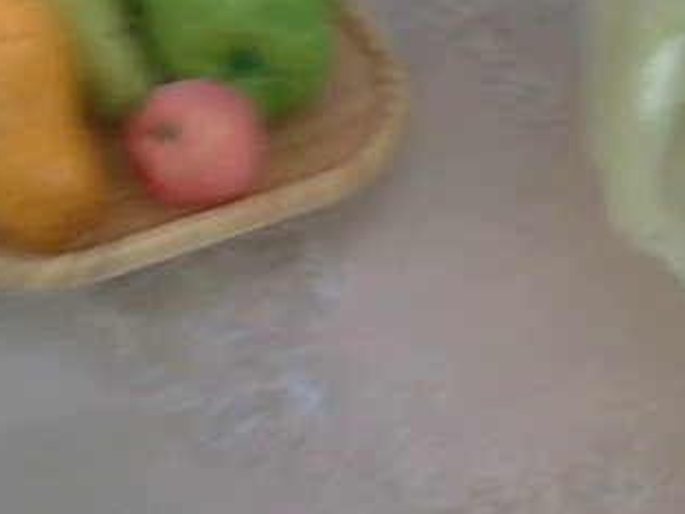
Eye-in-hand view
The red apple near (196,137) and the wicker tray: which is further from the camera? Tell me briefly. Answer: The wicker tray is more distant.
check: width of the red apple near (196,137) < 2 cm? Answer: no
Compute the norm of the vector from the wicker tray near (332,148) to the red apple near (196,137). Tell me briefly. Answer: roughly 6.1 cm
